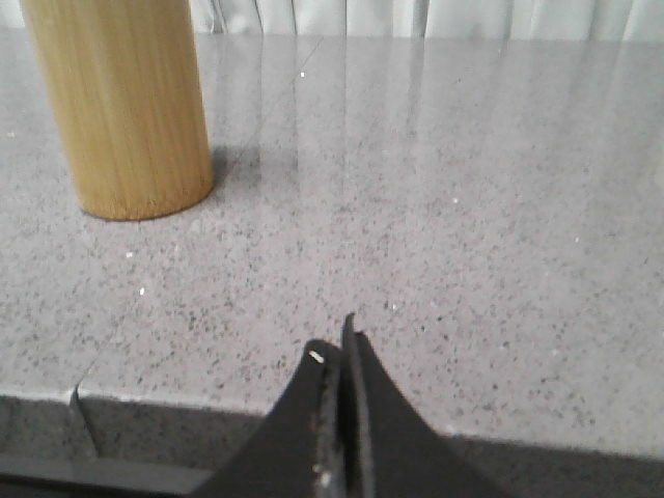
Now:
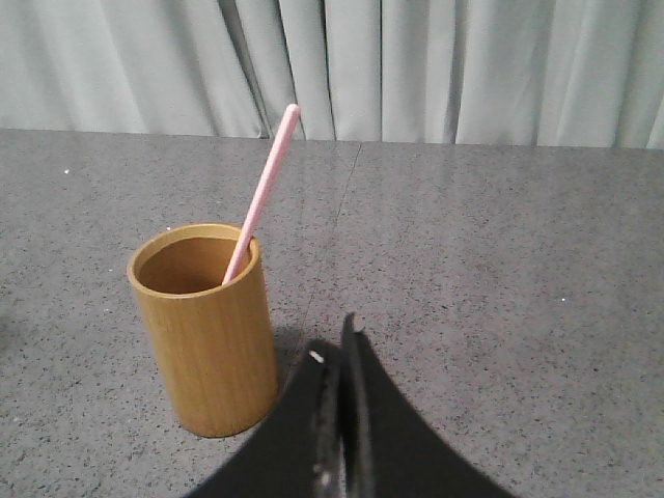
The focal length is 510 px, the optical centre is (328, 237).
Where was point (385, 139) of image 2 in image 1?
[350, 33]
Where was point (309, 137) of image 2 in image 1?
[267, 30]
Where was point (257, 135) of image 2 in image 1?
[210, 29]
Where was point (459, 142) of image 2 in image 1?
[428, 36]
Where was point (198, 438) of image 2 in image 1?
[106, 221]
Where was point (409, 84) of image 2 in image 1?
out of view
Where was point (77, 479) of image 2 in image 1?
out of view
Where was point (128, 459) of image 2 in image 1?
[11, 238]
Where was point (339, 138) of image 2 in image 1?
[300, 32]
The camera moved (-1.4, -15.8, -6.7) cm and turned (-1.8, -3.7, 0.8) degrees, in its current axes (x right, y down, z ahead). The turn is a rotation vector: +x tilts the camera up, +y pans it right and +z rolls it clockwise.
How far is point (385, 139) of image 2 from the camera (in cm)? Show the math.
In image 1: (350, 33)
Lens distortion: small
With the camera's turn undone = (350, 33) rotated by (1.8, 3.7, -0.8) degrees = (381, 13)
Disparity in y = 13 - 139 = -126 px
Pixels from centre = 13 - 237 = -224 px
Depth = (focal length * move down - pixels from centre * move ahead) / disparity = (510 * (-15.8) - (-224) * (-6.7)) / (-126) = (-8058 - 1500.8) / (-126) = -9558.8 / (-126) = 75.9 cm
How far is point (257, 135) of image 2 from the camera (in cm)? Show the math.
In image 1: (210, 29)
Lens distortion: small
With the camera's turn undone = (210, 29) rotated by (1.8, 3.7, -0.8) degrees = (240, 14)
Disparity in y = 14 - 135 = -121 px
Pixels from centre = 14 - 237 = -223 px
Depth = (focal length * move down - pixels from centre * move ahead) / disparity = (510 * (-15.8) - (-223) * (-6.7)) / (-121) = (-8058 - 1494.1) / (-121) = -9552.1 / (-121) = 78.9 cm
